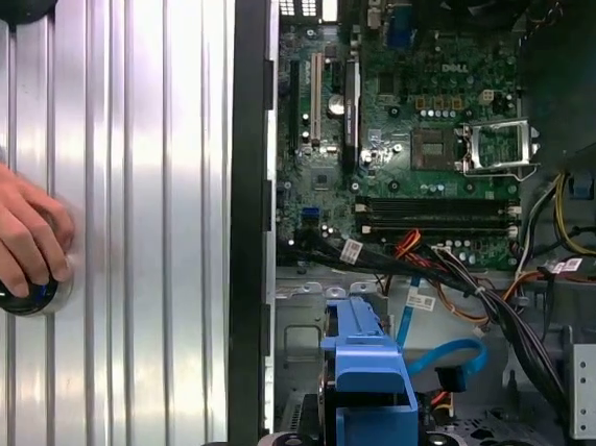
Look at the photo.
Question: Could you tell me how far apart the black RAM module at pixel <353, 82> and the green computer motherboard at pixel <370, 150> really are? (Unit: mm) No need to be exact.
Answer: 81

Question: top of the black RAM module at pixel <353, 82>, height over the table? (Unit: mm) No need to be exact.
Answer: 83

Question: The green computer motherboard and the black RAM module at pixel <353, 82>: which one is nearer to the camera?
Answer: black RAM module

